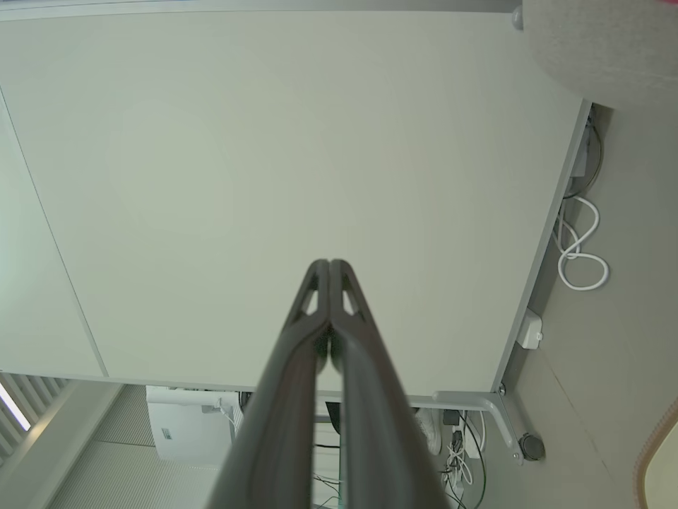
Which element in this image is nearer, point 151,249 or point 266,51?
point 266,51

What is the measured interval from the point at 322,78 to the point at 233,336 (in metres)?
0.684

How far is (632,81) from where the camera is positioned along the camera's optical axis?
9.23 inches

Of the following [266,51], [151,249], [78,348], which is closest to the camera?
[266,51]

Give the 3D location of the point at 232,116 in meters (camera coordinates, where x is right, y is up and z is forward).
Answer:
(-0.209, 0.270, 0.668)

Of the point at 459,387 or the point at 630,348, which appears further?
the point at 459,387

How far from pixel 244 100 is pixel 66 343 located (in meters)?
0.897

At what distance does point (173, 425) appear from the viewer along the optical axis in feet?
4.373

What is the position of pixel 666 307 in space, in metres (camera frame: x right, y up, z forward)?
(0.534, -0.087, 0.551)

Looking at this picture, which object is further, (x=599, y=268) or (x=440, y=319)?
(x=440, y=319)

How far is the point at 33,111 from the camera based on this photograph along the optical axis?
2.171 ft

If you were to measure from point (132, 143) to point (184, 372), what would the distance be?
0.669 metres

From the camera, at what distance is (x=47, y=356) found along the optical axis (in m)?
1.015

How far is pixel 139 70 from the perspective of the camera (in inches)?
24.74

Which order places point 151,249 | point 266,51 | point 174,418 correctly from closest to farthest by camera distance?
point 266,51, point 151,249, point 174,418

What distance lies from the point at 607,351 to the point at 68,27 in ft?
3.924

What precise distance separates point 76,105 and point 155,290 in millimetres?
449

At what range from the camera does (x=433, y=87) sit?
0.641m

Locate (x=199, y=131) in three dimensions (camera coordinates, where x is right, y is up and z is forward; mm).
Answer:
(-280, 247, 682)

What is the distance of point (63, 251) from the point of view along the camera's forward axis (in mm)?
824

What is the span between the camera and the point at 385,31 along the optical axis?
1.963 ft

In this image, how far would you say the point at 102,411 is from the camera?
253.3 centimetres

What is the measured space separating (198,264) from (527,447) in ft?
3.122
